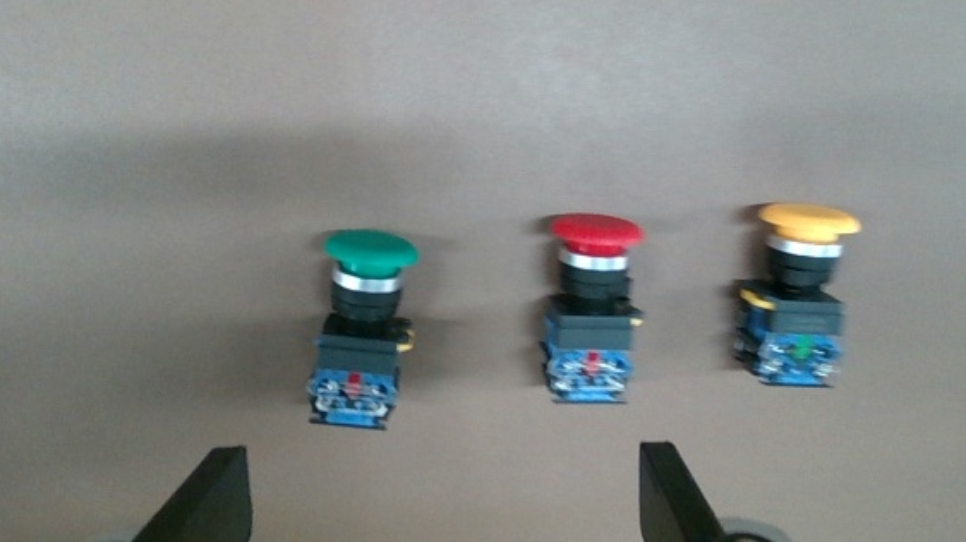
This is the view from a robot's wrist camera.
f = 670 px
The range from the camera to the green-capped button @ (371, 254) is 26cm.
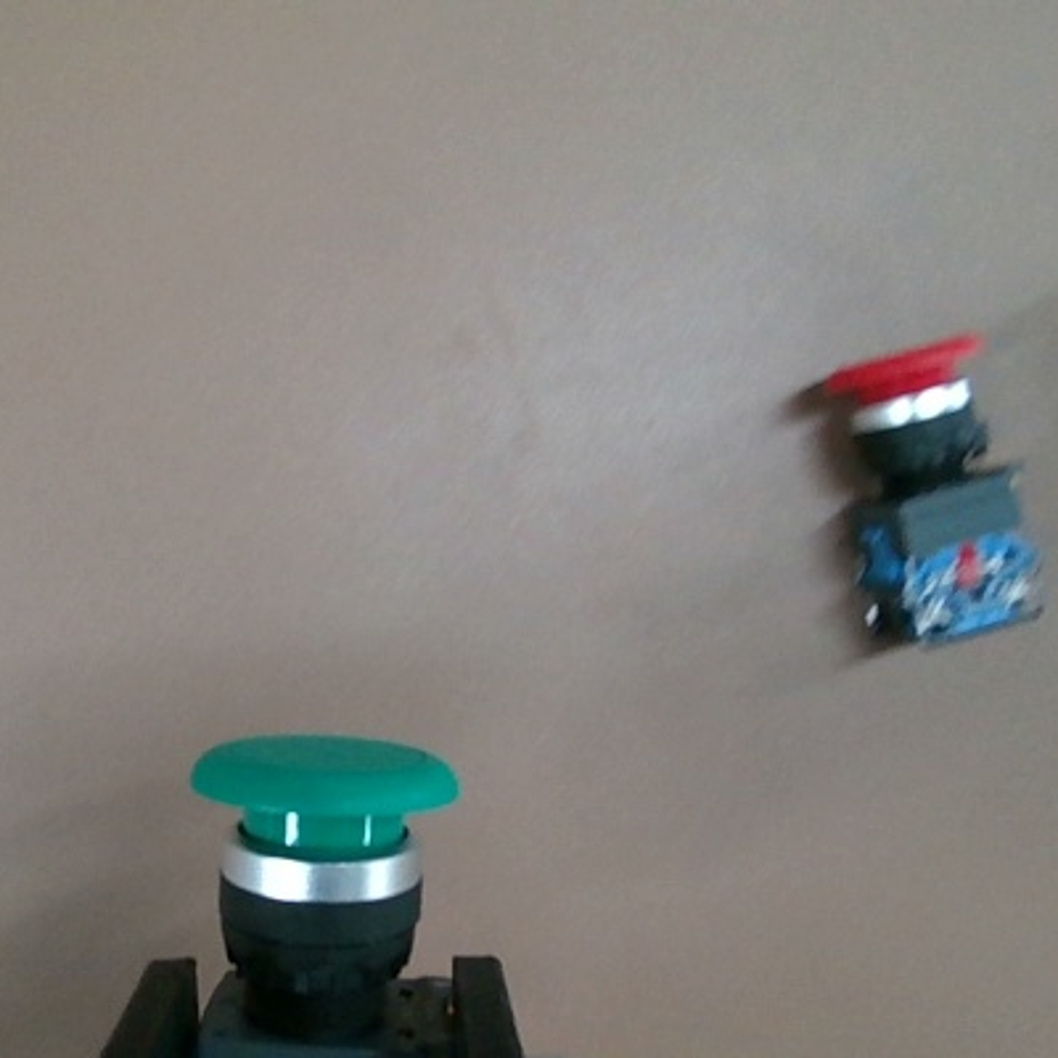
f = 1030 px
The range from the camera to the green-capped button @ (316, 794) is 13cm.
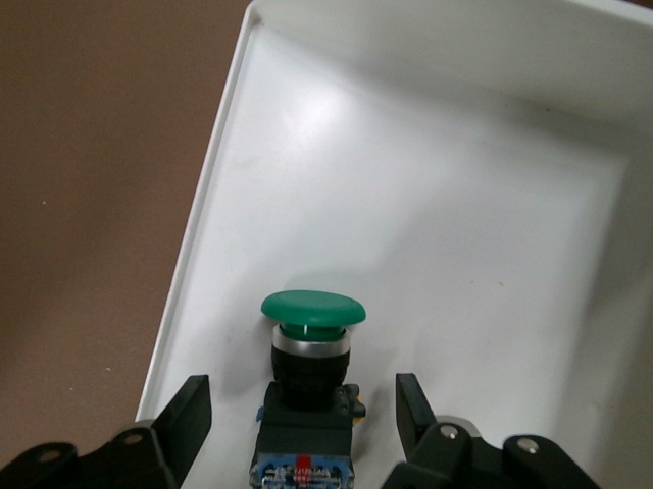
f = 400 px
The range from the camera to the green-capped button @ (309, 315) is 13cm.
